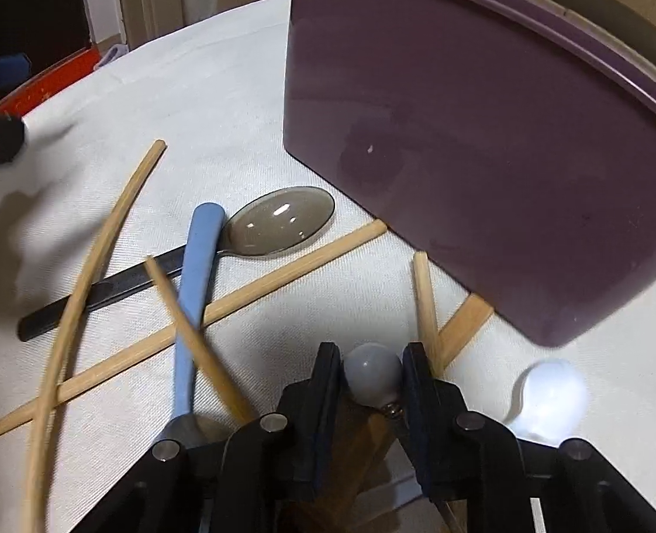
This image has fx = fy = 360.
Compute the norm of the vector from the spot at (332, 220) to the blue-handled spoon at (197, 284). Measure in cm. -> about 6.7 centimetres
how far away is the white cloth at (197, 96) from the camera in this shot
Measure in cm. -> about 21.1 centimetres
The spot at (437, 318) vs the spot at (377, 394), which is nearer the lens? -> the spot at (377, 394)
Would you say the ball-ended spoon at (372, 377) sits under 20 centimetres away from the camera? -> yes
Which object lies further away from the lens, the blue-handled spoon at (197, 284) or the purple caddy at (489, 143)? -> the blue-handled spoon
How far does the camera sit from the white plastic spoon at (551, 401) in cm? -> about 12.2 centimetres
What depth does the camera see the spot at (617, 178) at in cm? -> about 7.1 centimetres
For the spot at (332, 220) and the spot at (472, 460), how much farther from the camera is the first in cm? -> about 9.9 centimetres
